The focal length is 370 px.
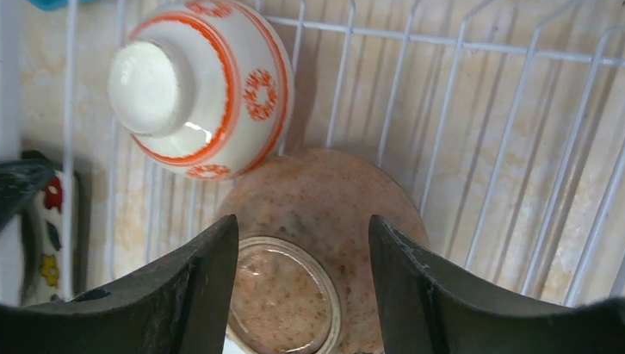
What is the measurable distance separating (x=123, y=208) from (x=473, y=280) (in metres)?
0.308

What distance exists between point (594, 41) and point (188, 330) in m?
0.227

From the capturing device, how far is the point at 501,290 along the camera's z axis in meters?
0.078

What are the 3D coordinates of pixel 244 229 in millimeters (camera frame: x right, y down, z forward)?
(-32, 25, 177)

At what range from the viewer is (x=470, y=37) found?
207 mm

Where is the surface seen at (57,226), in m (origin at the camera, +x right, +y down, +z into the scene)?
(-0.231, 0.045, 0.335)

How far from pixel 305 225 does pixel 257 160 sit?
6.5 cm

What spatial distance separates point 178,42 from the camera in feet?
0.605

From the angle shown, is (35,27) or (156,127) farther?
(35,27)

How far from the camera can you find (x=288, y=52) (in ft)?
0.806

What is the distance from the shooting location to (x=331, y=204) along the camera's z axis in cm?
17.1

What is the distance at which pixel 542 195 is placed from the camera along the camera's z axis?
0.680ft

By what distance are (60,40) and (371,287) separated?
12.97 inches

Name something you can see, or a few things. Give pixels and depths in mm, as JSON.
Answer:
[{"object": "brown bowl", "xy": [328, 195], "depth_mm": 174}, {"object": "orange-white bowl", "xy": [207, 90], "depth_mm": 183}]

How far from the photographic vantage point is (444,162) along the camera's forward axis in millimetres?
223

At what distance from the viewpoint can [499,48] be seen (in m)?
0.194

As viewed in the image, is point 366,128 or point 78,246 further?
point 78,246

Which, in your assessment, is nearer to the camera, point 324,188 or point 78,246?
point 324,188
